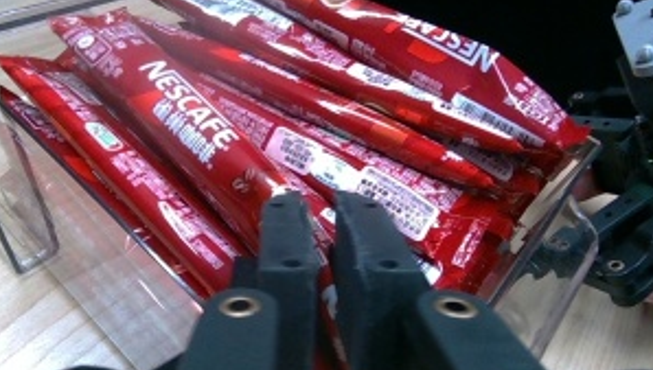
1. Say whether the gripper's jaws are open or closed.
Closed, or very nearly so.
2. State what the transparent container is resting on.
The transparent container is resting on a light wood-look surface.
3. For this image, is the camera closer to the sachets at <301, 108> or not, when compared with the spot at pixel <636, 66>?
yes
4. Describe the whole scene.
A clear plastic container full of red Nescafe stick packets sits on a light wood-look surface. The dark jaws of a gripper reach in from the bottom of the view, over the packets. More dark mechanical parts are visible at the right, against a black background.
